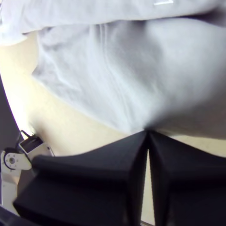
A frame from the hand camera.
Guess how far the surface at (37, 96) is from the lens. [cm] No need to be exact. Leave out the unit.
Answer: 27
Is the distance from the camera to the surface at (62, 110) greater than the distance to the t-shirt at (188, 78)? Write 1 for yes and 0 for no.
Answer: 1
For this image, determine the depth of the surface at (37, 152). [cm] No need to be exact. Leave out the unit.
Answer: 36
